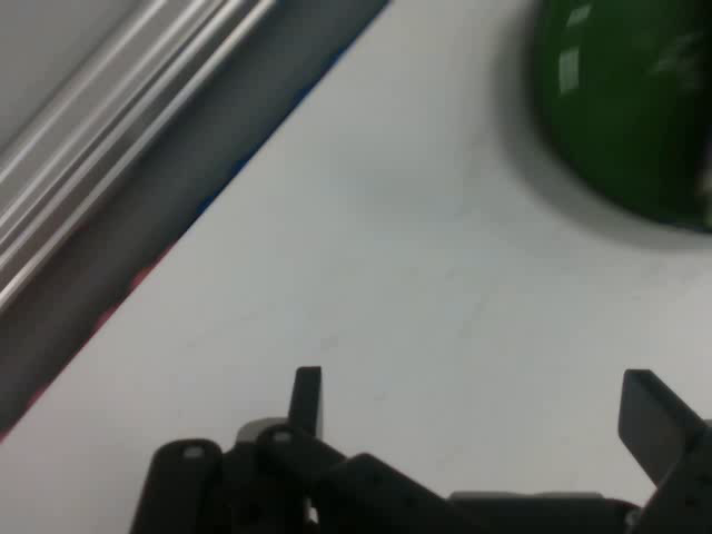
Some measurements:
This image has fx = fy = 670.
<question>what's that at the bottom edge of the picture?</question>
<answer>it's a black robot gripper with two fingers.</answer>
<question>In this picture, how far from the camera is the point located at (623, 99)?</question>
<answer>0.420 m.</answer>
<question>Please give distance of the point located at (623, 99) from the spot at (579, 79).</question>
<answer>0.030 m.</answer>
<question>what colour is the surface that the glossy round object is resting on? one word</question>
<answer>white</answer>
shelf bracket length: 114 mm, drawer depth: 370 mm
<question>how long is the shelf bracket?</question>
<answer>the shelf bracket is 114 mm long.</answer>
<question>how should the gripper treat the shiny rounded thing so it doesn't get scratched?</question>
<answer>grip it gently and lift slowly</answer>
